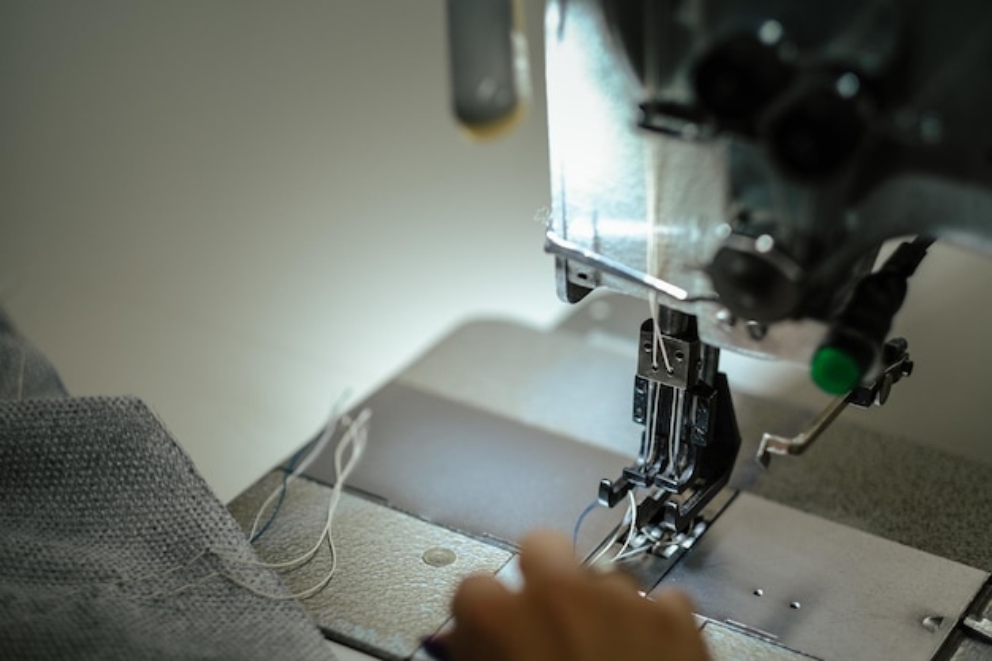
| the metal lever at <840, 403> camera distance | 55.9 centimetres |
